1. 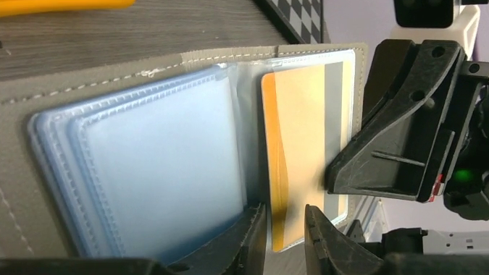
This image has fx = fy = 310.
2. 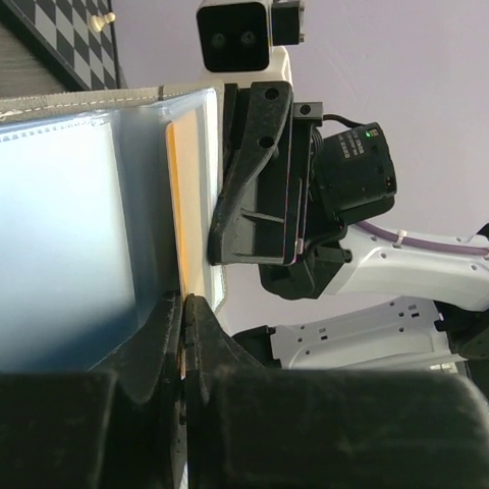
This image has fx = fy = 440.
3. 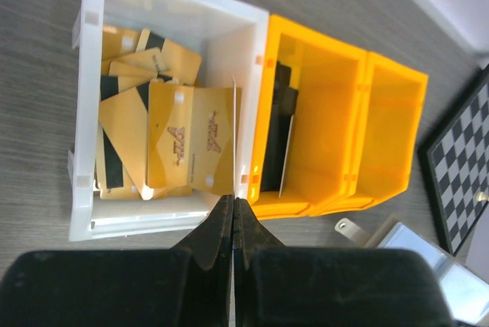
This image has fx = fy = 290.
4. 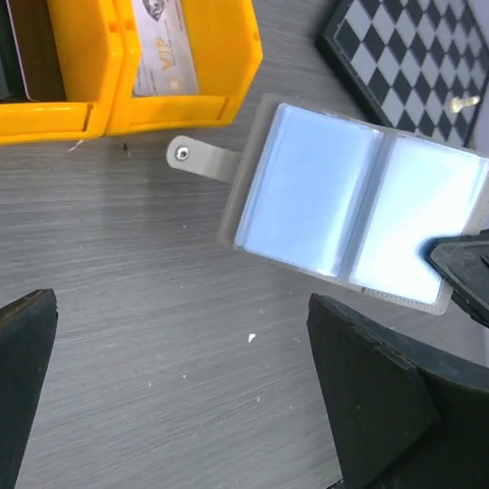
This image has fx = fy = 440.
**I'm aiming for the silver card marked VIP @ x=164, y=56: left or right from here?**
left

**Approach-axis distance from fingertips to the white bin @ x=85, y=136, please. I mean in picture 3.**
36 millimeters

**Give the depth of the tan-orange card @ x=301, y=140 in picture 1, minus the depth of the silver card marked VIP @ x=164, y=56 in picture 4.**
-227 millimeters

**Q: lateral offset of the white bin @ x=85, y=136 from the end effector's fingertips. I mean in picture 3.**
82 millimeters left

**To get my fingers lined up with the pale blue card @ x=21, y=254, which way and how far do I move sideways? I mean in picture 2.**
34 millimeters left

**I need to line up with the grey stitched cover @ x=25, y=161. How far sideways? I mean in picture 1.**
59 millimeters left

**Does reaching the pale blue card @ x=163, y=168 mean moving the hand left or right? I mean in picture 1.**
left

